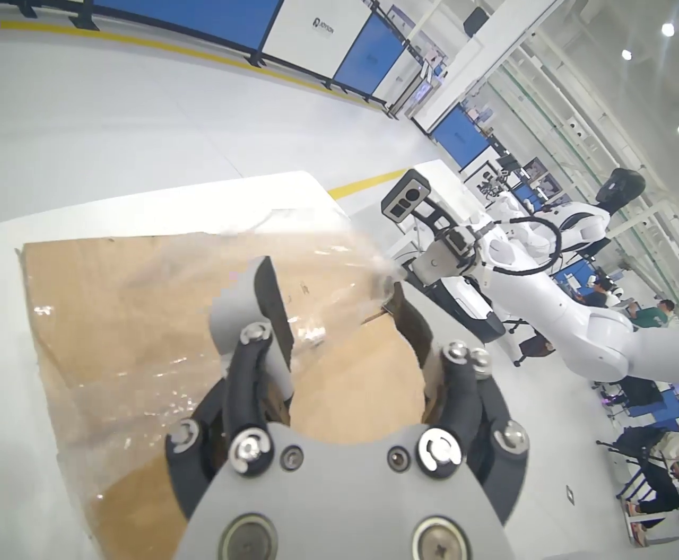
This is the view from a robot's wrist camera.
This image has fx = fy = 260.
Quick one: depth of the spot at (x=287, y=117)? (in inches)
93.5 inches
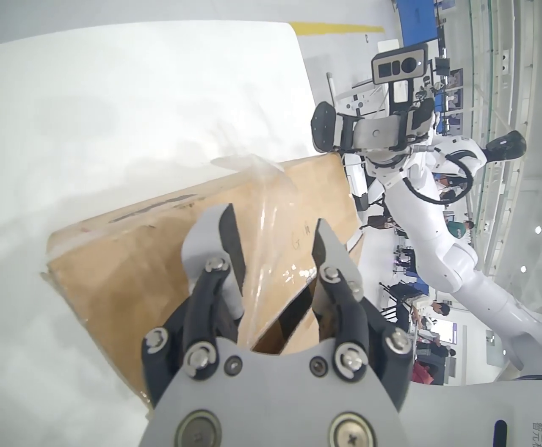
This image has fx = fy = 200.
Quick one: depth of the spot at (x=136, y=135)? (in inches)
9.2 inches
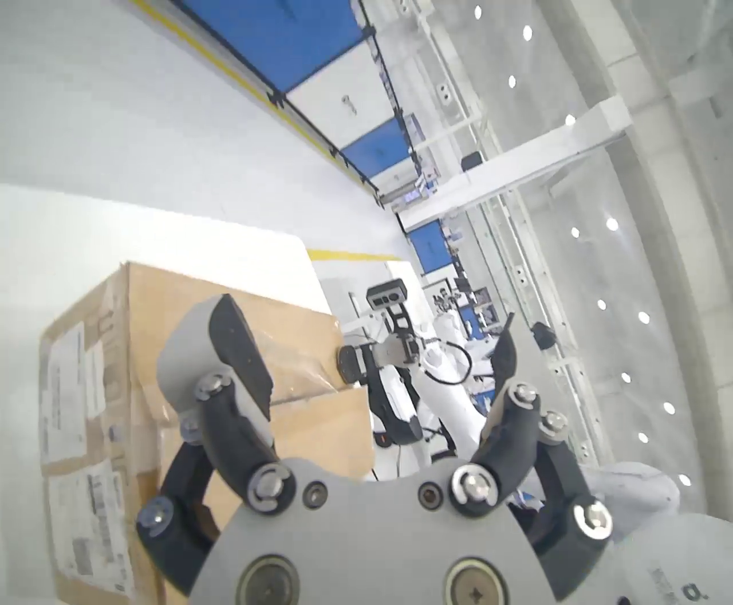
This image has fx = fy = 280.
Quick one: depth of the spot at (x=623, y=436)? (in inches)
239.4 inches
